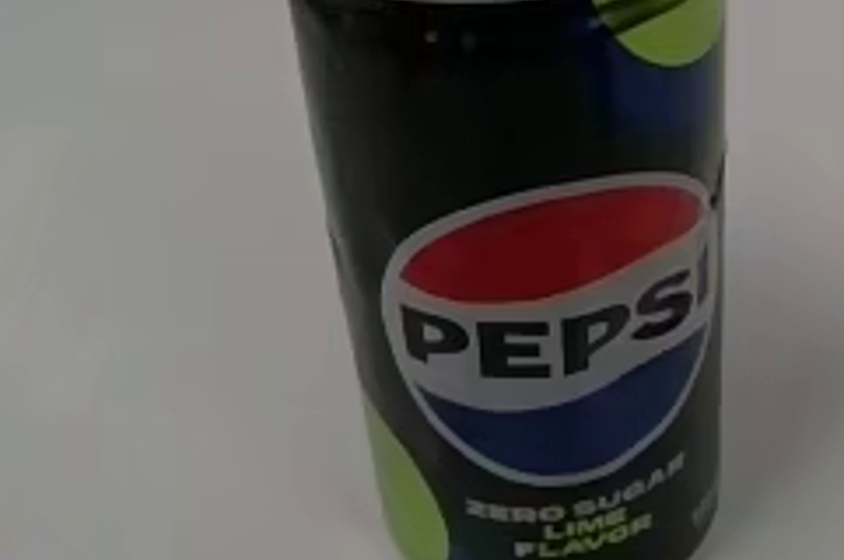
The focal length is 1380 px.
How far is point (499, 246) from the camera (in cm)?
15.8
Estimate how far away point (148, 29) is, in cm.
36.1
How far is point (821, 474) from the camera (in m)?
0.215
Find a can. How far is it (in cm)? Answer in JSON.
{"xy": [513, 82], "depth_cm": 14.6}
